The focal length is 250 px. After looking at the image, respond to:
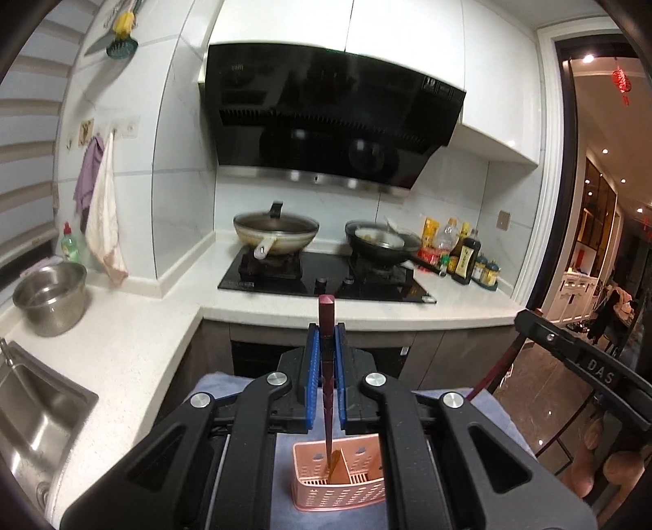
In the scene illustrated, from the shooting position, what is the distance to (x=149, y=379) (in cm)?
35.4

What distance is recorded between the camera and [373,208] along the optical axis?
1196mm

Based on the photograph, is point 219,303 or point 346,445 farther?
point 219,303

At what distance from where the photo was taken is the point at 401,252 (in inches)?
33.64

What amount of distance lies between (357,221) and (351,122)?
440 mm

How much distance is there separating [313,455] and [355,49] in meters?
0.990

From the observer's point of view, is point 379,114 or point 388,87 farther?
point 379,114

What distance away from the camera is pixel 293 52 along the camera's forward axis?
556 mm

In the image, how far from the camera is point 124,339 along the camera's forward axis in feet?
1.381

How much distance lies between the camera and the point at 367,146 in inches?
36.35

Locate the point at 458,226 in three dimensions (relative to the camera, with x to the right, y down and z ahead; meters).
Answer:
(0.704, -0.203, 1.195)

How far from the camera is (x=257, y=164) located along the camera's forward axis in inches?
38.48

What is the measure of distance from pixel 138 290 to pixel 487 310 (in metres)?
1.240

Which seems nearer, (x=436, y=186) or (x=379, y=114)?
(x=379, y=114)

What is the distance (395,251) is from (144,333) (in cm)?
81.0

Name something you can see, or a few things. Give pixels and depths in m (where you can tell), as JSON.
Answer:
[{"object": "dark red chopstick", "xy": [327, 379]}, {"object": "white stone counter", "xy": [135, 338], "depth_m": 0.436}, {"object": "blue fleecy cloth", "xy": [501, 412], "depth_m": 0.415}, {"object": "pink perforated utensil basket", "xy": [338, 489]}]

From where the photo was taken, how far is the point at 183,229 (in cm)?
76.5

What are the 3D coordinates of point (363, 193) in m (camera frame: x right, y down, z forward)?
(0.178, -0.339, 1.164)
